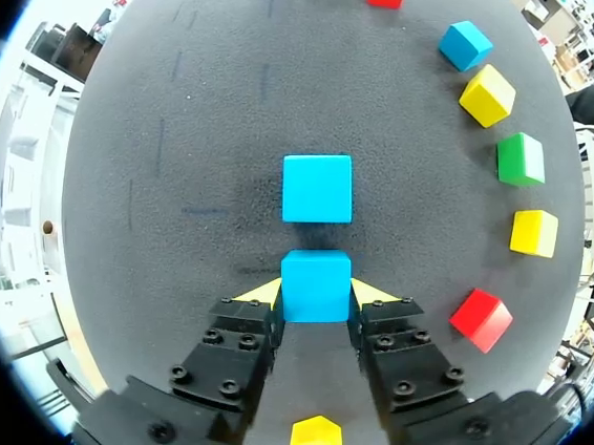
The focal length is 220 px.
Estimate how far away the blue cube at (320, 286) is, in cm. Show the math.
Real size ≈ 3.1 cm
Edges: (281, 286), (351, 286)
Size in the image = 351 - 281 = 70 px
Distance = focal length · real size / size in the image = 220 · 3.1 / 70 = 9.7 cm
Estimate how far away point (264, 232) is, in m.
0.126
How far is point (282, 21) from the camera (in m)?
0.137
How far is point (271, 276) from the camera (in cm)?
12.4
